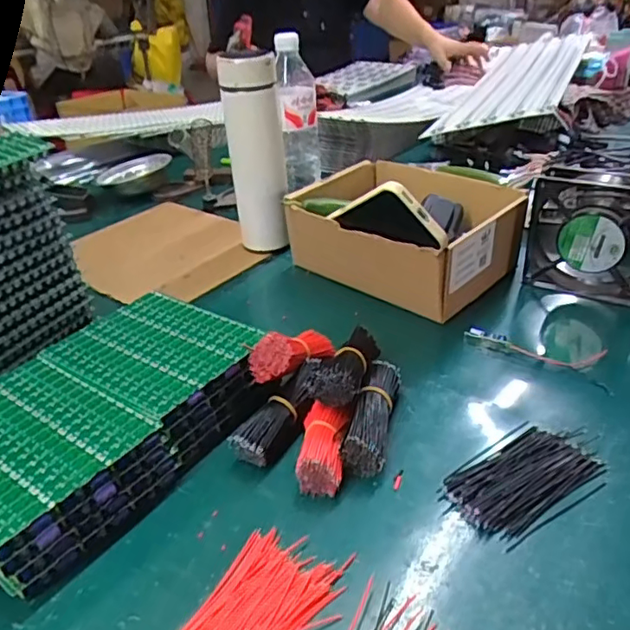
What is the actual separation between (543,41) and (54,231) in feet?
4.74

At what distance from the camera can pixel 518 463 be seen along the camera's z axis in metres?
0.40

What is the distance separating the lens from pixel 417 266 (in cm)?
54.3

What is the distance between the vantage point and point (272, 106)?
2.045 feet

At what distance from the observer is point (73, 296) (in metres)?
0.56

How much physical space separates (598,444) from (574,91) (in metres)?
0.70

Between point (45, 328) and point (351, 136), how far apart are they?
0.60m

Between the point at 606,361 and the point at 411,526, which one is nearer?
the point at 411,526

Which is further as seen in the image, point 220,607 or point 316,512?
point 316,512

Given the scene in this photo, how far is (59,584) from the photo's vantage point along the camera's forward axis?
1.140 ft

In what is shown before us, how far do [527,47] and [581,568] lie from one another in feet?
4.91

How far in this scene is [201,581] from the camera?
0.34 m

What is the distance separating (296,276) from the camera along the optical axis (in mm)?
679

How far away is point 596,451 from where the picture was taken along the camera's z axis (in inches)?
16.00

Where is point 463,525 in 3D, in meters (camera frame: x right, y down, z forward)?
(0.094, 0.133, 0.363)

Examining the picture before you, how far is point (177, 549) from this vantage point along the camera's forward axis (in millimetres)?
365

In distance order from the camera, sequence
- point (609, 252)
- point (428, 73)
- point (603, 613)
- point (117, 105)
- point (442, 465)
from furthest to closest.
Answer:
point (117, 105), point (428, 73), point (609, 252), point (442, 465), point (603, 613)

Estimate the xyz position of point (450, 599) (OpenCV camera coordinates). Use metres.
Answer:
(0.076, 0.160, 0.324)

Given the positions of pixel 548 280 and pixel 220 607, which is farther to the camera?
pixel 548 280

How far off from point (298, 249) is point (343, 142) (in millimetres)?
368

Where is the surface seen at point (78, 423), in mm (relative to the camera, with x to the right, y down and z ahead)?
(-162, 74, 394)

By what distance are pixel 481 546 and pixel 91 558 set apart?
9.63 inches

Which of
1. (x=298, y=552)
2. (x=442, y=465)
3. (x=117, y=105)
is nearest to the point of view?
(x=298, y=552)
